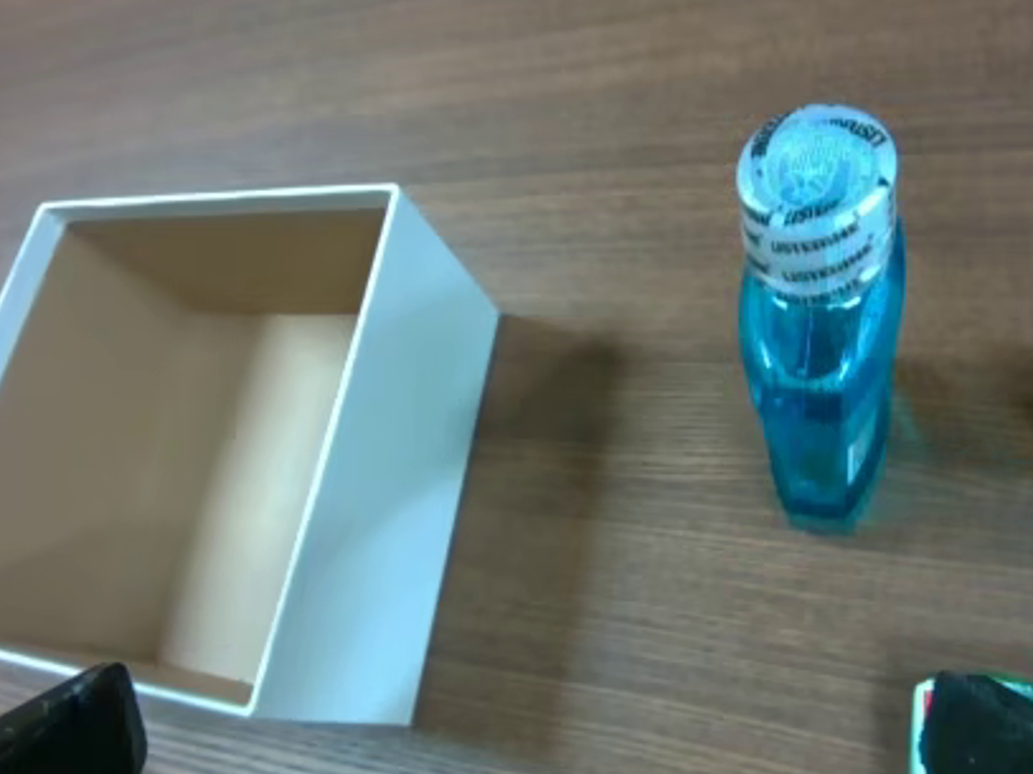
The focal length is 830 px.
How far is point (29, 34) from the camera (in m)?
0.611
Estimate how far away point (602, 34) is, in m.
0.427
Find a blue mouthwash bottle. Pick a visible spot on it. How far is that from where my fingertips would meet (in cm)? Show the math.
Where the fingertips would meet: at (551, 708), depth ≈ 9.5 cm
Blue mouthwash bottle: at (818, 171), depth ≈ 16.4 cm
Forward = object depth - fingertip depth = 16.4 - 9.5 = 6.9 cm
Right of the fingertips ≈ 5.3 cm
Down from the fingertips ≈ -8.2 cm
Distance = √(forward² + right² + down²) = √(6.9² + 5.3² + (-8.2)²) = 12.0 cm
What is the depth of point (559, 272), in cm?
38.3
